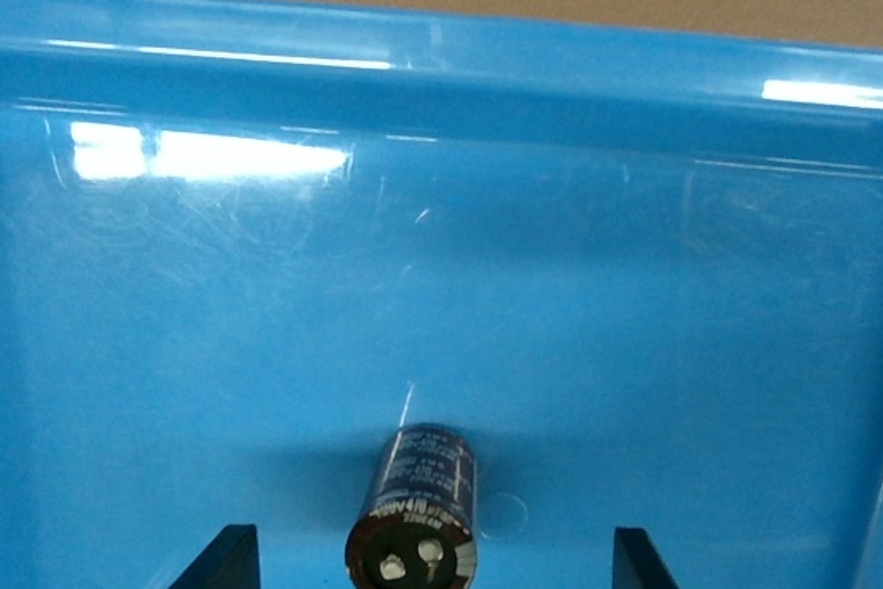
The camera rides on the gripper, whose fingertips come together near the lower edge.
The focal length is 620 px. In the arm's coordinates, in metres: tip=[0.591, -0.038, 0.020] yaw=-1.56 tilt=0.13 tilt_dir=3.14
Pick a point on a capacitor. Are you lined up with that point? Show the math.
Capacitor: at (411, 546)
Going straight down, the gripper lands at: (435, 564)
Offset right in the image ~ -0.004 m
Offset up in the image ~ 0.019 m
Image right, in the arm's axes = (cos(yaw), sin(yaw)) = (cos(-1.56), sin(-1.56)) = (0.011, -1.000)
Image up, in the arm's axes = (-sin(yaw), cos(yaw)) = (1.000, 0.011)
Move = offset right * image right + offset up * image up = -0.004 * (0.011, -1.000) + 0.019 * (1.000, 0.011) = (0.019, 0.004) m
New position = tip + move = (0.591, -0.038) + (0.019, 0.004) = (0.610, -0.034) m
Length of the move = sqrt(0.019**2 + 0.004**2) = 0.019 m
Lined up (within 0.02 m)? 0.019 < 0.02, so yes
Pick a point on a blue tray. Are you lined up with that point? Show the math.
Blue tray: at (662, 265)
Going straight down, the gripper lands at: (435, 564)
Offset right in the image ~ 0.064 m
Offset up in the image ~ 0.077 m
Image right, in the arm's axes = (cos(yaw), sin(yaw)) = (cos(-1.56), sin(-1.56)) = (0.011, -1.000)
Image up, in the arm's axes = (-sin(yaw), cos(yaw)) = (1.000, 0.011)
Move = offset right * image right + offset up * image up = 0.064 * (0.011, -1.000) + 0.077 * (1.000, 0.011) = (0.078, -0.063) m
New position = tip + move = (0.591, -0.038) + (0.078, -0.063) = (0.669, -0.101) m
Length of the move = sqrt(0.078**2 + (-0.063)**2) = 0.100 m
Lined up (within 0.02 m)? 0.100 >= 0.02, so no
